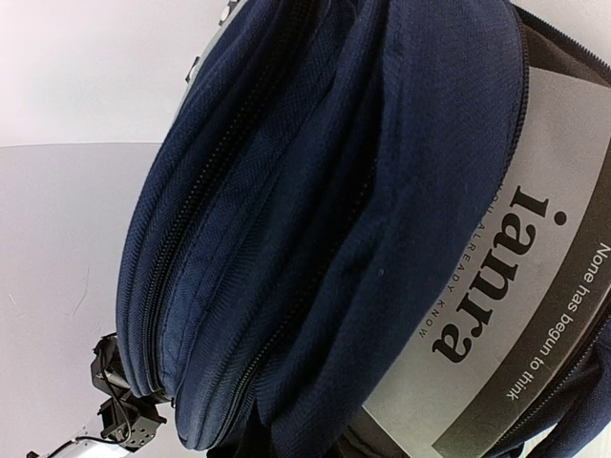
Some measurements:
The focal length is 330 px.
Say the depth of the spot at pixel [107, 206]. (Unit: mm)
In this image, the depth of the spot at pixel [107, 206] is roughly 707 millimeters.
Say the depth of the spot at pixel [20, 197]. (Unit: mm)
In this image, the depth of the spot at pixel [20, 197] is roughly 586 millimeters.
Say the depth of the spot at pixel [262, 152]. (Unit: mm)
In this image, the depth of the spot at pixel [262, 152] is roughly 89 millimeters.
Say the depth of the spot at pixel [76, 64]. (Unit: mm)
In this image, the depth of the spot at pixel [76, 64] is roughly 447 millimeters.
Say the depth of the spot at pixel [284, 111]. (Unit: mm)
In this image, the depth of the spot at pixel [284, 111] is roughly 88 millimeters.
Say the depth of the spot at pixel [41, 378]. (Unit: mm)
In this image, the depth of the spot at pixel [41, 378] is roughly 517 millimeters.
